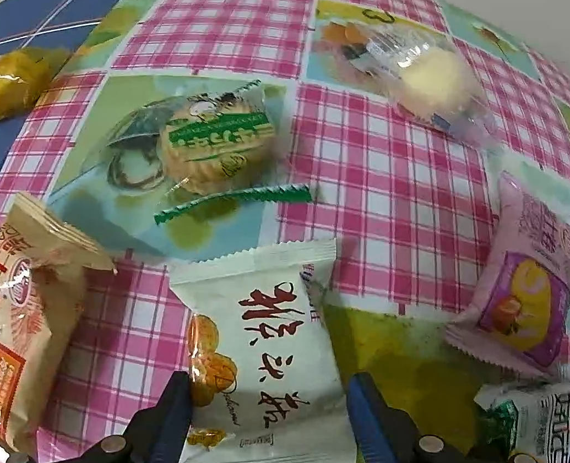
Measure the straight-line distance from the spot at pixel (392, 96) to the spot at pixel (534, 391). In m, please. 0.17 metres
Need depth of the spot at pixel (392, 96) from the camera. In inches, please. 7 inches
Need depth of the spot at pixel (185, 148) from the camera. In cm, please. 14 centimetres
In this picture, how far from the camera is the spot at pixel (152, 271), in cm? 14 centimetres
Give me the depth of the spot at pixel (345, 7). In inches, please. 9 inches
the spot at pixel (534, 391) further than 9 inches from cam no
